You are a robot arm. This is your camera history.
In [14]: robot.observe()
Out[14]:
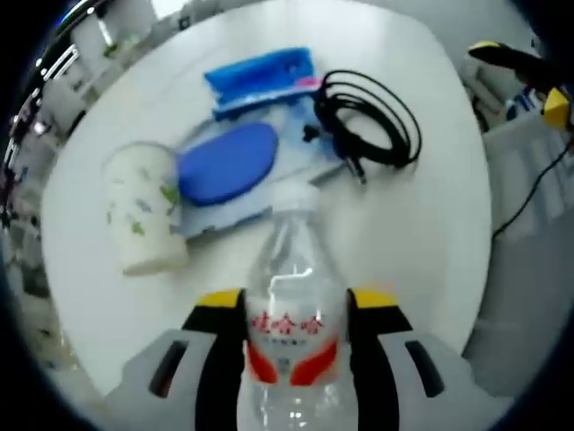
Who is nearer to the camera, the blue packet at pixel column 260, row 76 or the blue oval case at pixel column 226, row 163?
blue oval case
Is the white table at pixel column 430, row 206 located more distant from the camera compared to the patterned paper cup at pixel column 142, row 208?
Yes
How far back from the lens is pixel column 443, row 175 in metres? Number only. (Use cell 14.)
0.162
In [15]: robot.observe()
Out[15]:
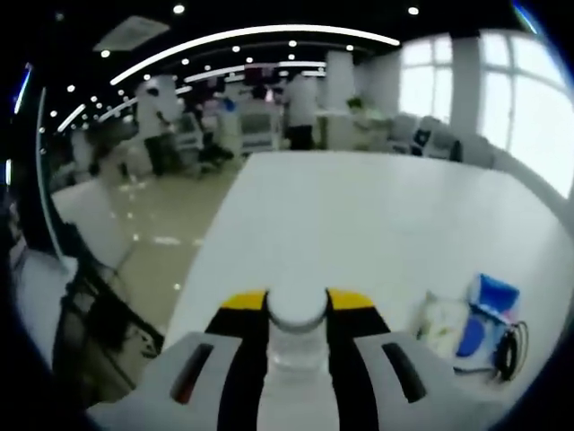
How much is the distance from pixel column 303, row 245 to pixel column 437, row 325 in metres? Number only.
0.283
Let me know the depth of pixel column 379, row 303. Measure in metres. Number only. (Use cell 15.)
0.257
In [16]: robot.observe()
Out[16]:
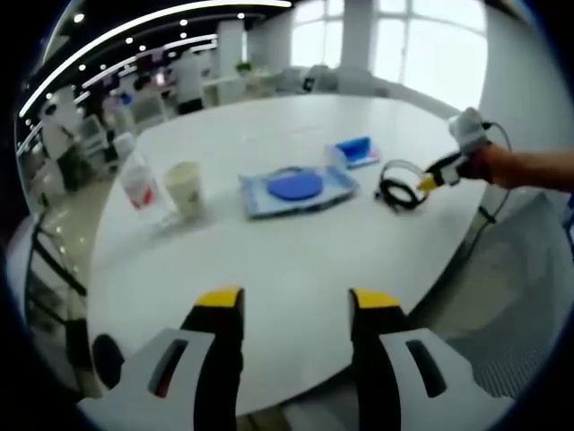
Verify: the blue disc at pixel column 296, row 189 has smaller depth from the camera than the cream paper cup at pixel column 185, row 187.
No
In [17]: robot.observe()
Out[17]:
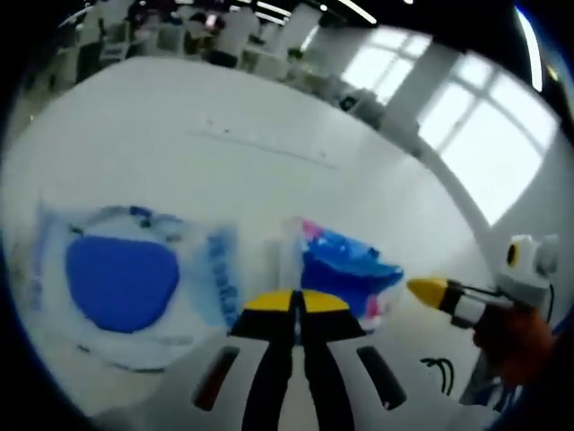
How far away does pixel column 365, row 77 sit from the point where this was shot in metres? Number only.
2.858
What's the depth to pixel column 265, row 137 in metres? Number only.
0.323
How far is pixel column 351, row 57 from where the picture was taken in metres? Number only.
3.083
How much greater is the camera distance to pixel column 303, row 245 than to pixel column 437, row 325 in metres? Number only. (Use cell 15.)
0.228
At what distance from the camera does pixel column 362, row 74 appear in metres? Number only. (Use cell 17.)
2.896
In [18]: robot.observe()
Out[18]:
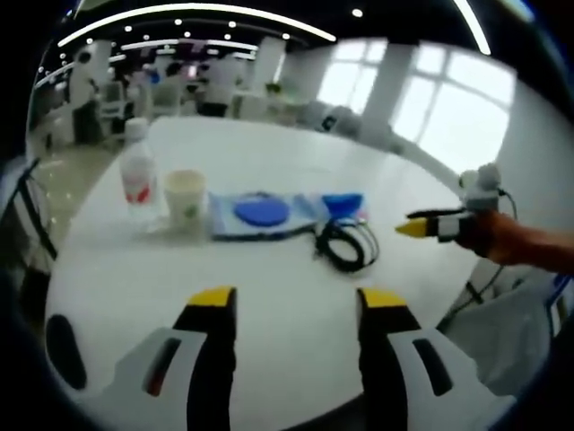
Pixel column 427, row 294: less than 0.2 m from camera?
No
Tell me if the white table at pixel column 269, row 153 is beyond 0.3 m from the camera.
Yes
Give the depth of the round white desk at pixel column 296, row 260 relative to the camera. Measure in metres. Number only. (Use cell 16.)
0.255
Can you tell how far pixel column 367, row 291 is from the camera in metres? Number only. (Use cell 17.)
0.159
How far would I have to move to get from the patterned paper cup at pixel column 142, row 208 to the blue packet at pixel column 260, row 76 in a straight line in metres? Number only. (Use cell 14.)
0.189
